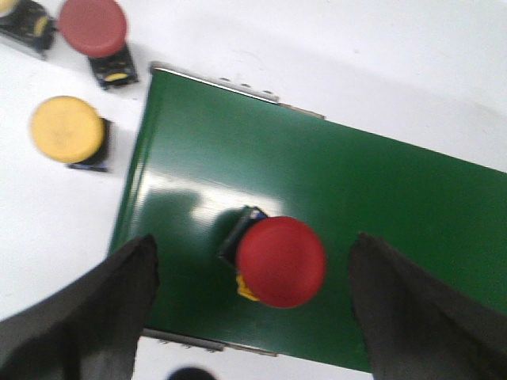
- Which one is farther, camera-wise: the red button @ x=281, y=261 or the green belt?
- the green belt
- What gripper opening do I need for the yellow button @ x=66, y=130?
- I'd put it at 3.9 cm.
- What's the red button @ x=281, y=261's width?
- 3.9 cm wide.
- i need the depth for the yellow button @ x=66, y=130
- It's 22.0 cm away.
